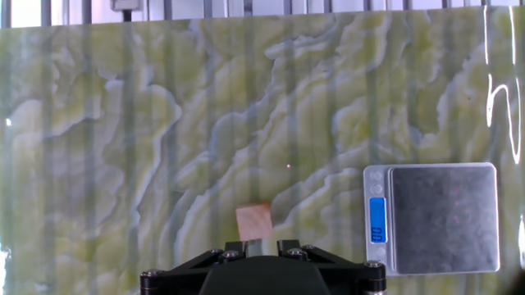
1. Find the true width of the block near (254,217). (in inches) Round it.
1 in
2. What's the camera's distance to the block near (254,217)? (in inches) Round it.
13 in
